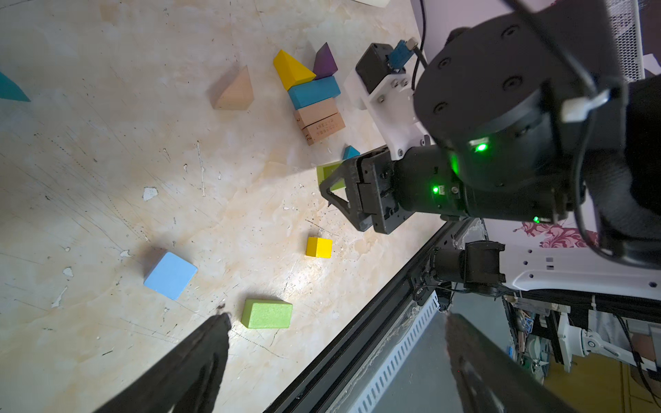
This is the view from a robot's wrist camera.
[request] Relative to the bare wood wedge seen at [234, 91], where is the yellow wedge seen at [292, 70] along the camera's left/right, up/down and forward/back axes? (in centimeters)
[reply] right 5.6 centimeters, then up 4.9 centimeters, then forward 5.2 centimeters
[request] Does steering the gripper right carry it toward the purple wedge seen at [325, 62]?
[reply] no
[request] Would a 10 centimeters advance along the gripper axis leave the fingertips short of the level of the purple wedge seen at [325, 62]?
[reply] yes
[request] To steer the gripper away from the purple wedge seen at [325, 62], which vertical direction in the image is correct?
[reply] down
